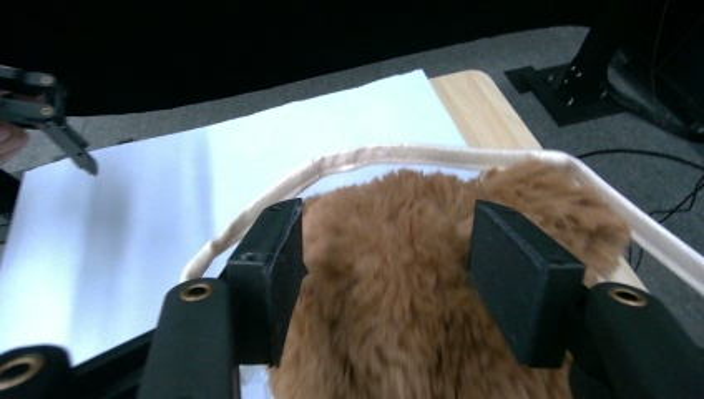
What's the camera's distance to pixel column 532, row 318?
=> 7.3 cm
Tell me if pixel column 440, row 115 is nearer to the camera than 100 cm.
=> yes
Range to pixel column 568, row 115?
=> 130.0 cm
